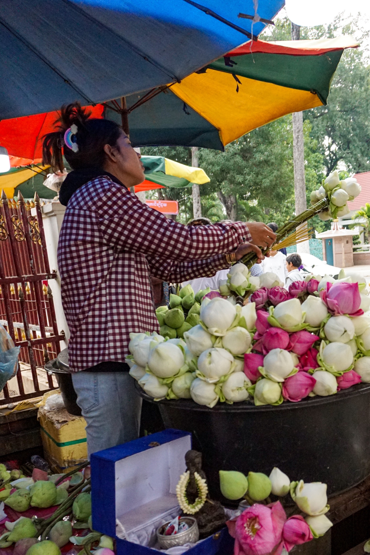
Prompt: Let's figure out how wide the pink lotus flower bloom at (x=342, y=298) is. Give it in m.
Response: 0.12

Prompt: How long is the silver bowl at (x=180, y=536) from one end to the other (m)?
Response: 0.10

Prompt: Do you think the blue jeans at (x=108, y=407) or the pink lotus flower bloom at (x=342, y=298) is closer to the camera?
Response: pink lotus flower bloom

